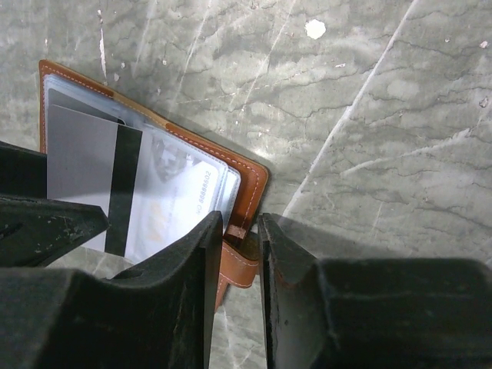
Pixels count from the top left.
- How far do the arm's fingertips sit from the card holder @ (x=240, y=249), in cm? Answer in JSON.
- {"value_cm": 2.1}
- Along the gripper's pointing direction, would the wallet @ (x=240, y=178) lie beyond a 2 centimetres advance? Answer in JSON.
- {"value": false}
